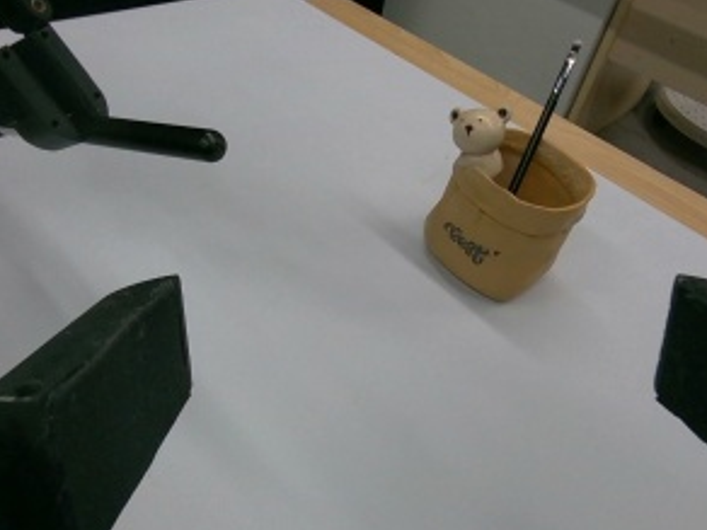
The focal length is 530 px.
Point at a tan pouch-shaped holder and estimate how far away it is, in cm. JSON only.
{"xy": [509, 231], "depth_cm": 28.4}
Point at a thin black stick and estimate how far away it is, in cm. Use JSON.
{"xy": [536, 136], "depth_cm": 31.1}
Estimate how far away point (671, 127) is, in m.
1.871
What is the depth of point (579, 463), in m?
0.256
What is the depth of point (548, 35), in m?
1.442
